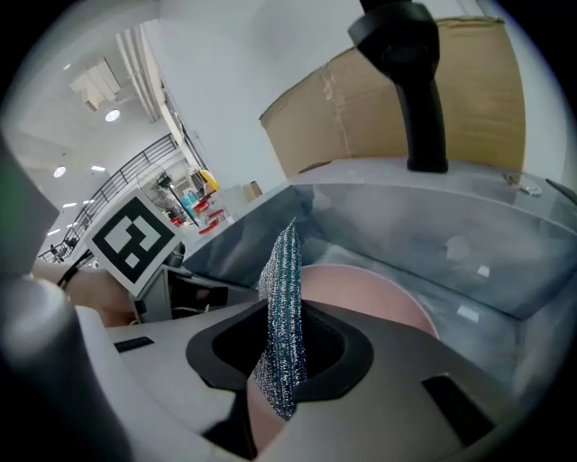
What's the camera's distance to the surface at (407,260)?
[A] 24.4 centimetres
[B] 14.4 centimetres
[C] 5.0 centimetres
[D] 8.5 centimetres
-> B
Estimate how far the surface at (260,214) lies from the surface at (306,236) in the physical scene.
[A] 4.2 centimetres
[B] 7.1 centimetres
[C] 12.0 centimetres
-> C
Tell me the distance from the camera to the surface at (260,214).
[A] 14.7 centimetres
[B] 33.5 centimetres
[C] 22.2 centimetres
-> C
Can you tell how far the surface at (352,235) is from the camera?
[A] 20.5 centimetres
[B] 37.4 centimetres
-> A
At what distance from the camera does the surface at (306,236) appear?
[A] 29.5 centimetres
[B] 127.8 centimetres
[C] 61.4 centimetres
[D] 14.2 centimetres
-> A
